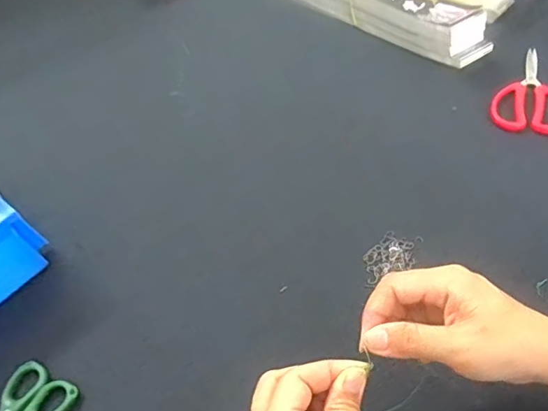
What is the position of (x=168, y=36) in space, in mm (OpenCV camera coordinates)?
(-126, -217, 744)

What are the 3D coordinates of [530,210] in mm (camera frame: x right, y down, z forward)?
(255, 3, 453)

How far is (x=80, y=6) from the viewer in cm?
85.9

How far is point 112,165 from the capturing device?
2.005 ft

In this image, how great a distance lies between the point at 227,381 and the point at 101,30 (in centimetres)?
57.0

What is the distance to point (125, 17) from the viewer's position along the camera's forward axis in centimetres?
81.5

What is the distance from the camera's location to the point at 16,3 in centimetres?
87.8

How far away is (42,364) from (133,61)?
1.368 feet

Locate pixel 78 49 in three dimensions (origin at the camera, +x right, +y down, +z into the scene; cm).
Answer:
(-24.7, -20.3, 79.0)

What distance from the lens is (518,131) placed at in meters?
0.509

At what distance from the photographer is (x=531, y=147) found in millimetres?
488

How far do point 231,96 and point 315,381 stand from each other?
411 mm

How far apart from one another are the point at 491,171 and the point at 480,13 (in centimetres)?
19.4

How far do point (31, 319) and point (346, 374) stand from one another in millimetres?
321

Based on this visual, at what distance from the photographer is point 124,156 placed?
2.022 ft

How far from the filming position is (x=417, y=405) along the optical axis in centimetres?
35.3

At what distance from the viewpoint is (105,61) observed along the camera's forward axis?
0.752 meters

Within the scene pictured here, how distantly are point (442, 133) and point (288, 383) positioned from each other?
0.364 m
